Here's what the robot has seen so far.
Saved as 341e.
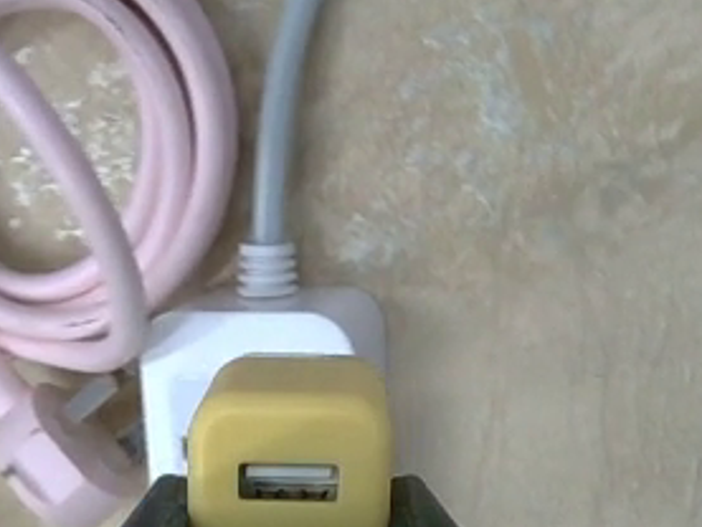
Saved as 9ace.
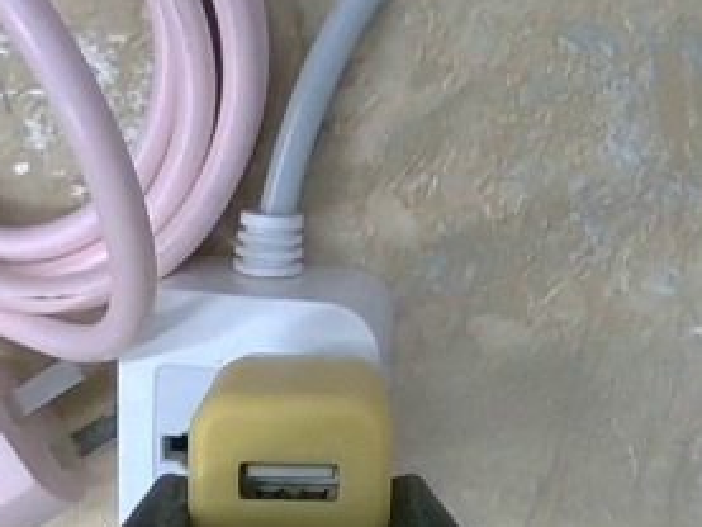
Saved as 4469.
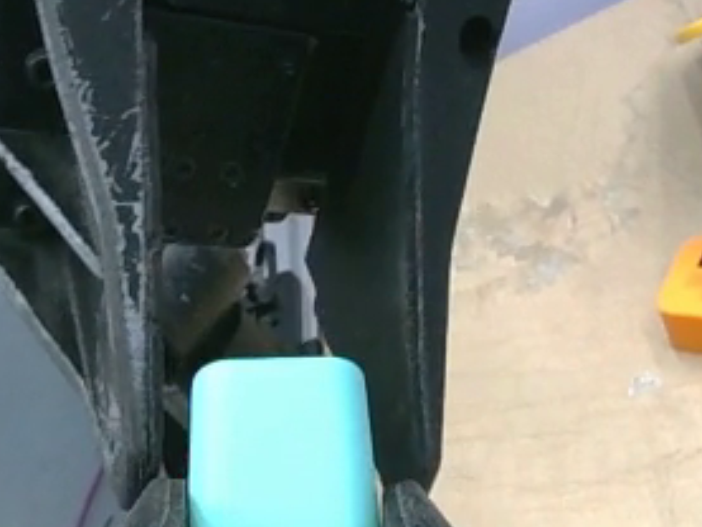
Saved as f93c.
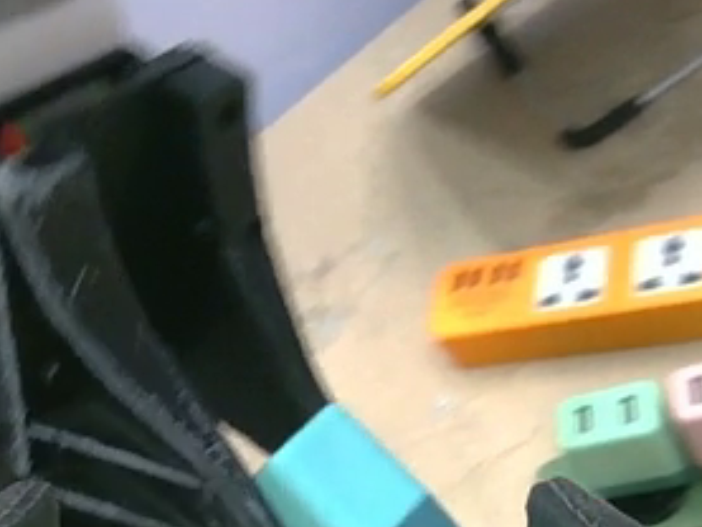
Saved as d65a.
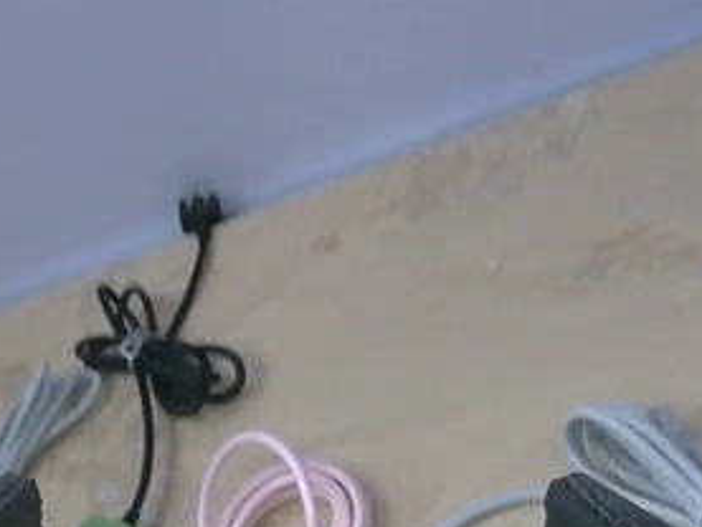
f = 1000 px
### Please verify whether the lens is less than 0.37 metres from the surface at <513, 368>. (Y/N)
N

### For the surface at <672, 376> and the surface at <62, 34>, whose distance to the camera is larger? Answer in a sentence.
Of the surface at <672, 376> and the surface at <62, 34>, the one farther from the camera is the surface at <62, 34>.

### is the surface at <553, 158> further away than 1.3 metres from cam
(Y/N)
N

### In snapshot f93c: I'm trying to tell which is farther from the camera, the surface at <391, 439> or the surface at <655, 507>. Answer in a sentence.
From the camera's viewpoint, the farther of the surface at <391, 439> and the surface at <655, 507> is the surface at <391, 439>.

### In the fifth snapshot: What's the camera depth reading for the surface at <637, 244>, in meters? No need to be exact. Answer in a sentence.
Looking through the camera, the surface at <637, 244> is about 0.62 metres away.

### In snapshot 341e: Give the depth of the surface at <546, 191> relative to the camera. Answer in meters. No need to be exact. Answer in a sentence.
The depth of the surface at <546, 191> is 0.22 metres.

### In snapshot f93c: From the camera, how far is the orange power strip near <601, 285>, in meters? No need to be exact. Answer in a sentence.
The distance between the lens and the orange power strip near <601, 285> is 0.49 metres.

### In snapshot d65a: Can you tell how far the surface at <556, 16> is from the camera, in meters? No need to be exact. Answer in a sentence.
The camera depth at the surface at <556, 16> is 0.75 metres.

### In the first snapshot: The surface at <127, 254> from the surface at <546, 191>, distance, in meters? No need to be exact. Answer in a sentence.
Between the surface at <127, 254> and the surface at <546, 191>, the distance is 0.09 metres.

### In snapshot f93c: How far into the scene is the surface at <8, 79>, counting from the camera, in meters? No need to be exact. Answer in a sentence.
The distance between the camera and the surface at <8, 79> comes out to 0.21 metres.

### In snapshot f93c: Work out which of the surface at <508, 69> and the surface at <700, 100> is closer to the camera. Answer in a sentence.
Between the surface at <508, 69> and the surface at <700, 100>, the one closer to the camera is the surface at <700, 100>.

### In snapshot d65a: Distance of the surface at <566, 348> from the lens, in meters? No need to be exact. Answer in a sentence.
The surface at <566, 348> is at a depth of 0.59 metres.

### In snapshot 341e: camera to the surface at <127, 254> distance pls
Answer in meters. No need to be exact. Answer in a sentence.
The surface at <127, 254> appears at a camera distance of 0.19 metres.

